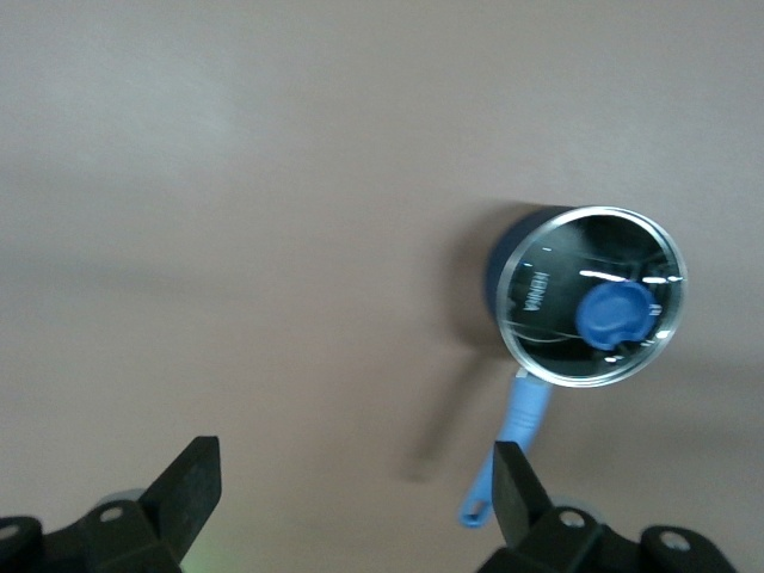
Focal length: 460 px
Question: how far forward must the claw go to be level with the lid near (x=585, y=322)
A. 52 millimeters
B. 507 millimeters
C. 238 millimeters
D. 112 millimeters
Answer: C

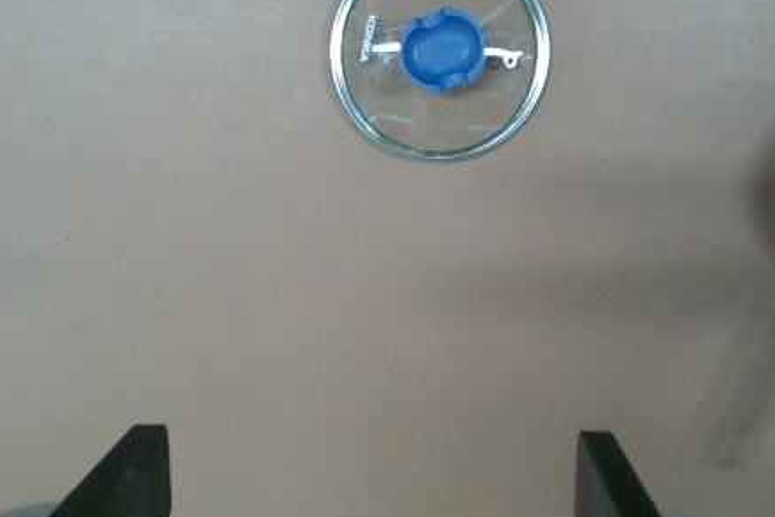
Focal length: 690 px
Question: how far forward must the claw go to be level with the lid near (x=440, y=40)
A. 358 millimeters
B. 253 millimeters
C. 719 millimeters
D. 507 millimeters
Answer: A

